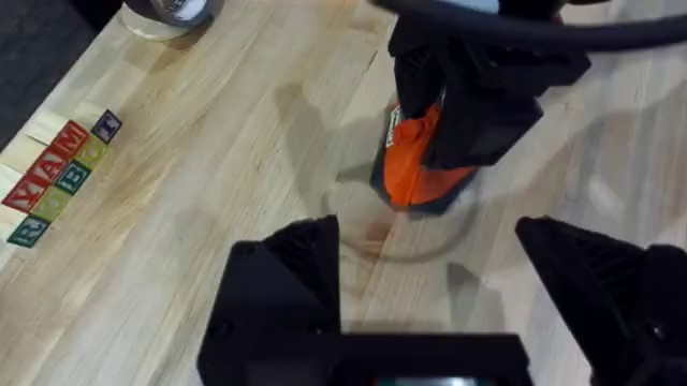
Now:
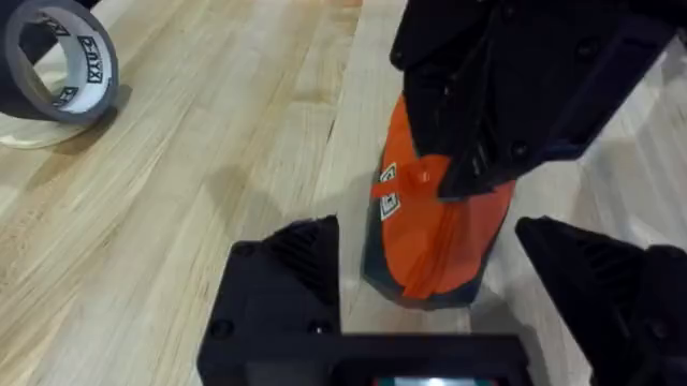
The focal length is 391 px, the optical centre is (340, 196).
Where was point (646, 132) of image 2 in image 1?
[655, 106]
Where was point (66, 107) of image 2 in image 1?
[177, 13]
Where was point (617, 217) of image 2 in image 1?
[582, 173]
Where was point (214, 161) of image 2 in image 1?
[277, 72]
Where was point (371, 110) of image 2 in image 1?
hidden
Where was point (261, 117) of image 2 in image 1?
[320, 39]
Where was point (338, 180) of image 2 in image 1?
[367, 104]
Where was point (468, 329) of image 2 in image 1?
[426, 228]
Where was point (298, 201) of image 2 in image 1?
[332, 116]
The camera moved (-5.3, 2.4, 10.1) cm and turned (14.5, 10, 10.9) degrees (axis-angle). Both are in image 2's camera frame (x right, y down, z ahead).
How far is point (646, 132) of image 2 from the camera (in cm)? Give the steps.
Match in image 1: (655, 106)
Lens distortion: small
Without the rotation = (655, 106) rotated by (-14.5, -10, -10.9) degrees = (536, 167)
Disparity in x = 536 - 646 = -110 px
Pixels from centre = 536 - 340 = 196 px
Depth = (focal length * move right - pixels from centre * move ahead) / disparity = (391 * (-5.3) - 196 * 10.1) / (-110) = (-2072.3 - 1979.6) / (-110) = -4051.9 / (-110) = 36.8 cm
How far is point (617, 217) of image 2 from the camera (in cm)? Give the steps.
Match in image 1: (582, 173)
Lens distortion: small
Without the rotation = (582, 173) rotated by (-14.5, -10, -10.9) degrees = (498, 234)
Disparity in x = 498 - 617 = -119 px
Pixels from centre = 498 - 340 = 158 px
Depth = (focal length * move right - pixels from centre * move ahead) / disparity = (391 * (-5.3) - 158 * 10.1) / (-119) = (-2072.3 - 1595.8) / (-119) = -3668.1 / (-119) = 30.8 cm
